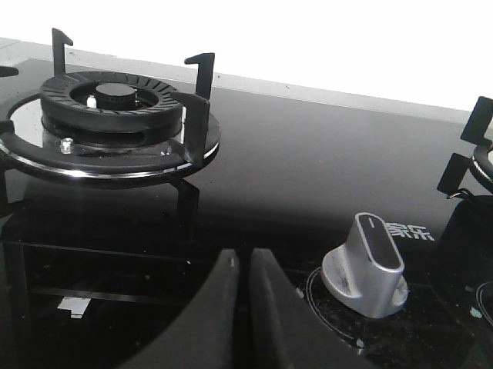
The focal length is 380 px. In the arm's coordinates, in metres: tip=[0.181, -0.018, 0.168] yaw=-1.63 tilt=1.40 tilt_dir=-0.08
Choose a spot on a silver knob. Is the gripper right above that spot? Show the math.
Silver knob: at (368, 264)
Going straight down, the gripper lands: below the picture
Gap right in the picture ≈ 0.059 m
Gap up in the picture ≈ 0.038 m
Picture right, in the arm's axes = (cos(yaw), sin(yaw)) = (cos(-1.63), sin(-1.63)) = (-0.059, -0.998)
Picture up, in the arm's axes = (-sin(yaw), cos(yaw)) = (0.998, -0.059)
Move = gap right × picture right + gap up × picture up = 0.059 × (-0.059, -0.998) + 0.038 × (0.998, -0.059) = (0.034, -0.061) m
New position = tip + move = (0.181, -0.018) + (0.034, -0.061) = (0.215, -0.079) m
Distance to move = √(0.034² + (-0.061)²) = 0.070 m
Lined up (within 0.02 m)? 0.070 ≥ 0.02, so no
